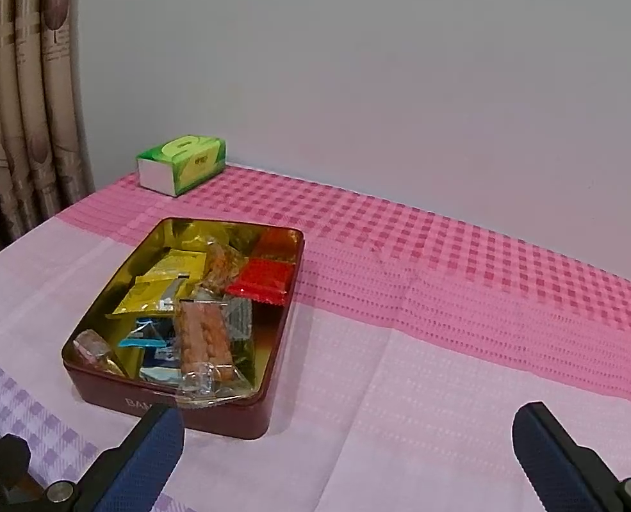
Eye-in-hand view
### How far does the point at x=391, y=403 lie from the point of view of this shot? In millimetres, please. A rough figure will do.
317 mm or so.

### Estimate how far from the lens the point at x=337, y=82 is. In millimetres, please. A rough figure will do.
That's 595 mm.

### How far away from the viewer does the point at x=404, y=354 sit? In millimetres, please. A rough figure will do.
Around 365 mm.

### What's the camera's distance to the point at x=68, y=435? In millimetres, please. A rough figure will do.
261 mm or so.

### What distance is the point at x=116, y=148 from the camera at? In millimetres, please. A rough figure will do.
About 884 mm.

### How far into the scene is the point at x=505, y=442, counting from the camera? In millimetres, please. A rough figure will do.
Depth: 281 mm.

